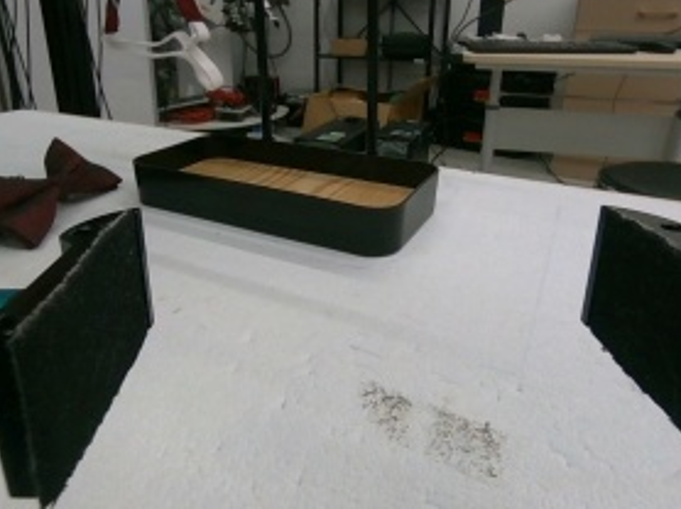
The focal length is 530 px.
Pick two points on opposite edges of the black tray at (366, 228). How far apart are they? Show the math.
Actual size: about 19.6 cm
Opposite edges: (136, 173), (430, 214)
Size in pixels = sqrt((430 - 136)^2 + (214 - 173)^2) = 297 px
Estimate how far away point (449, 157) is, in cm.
280.9
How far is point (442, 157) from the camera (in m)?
2.82
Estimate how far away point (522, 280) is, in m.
0.27
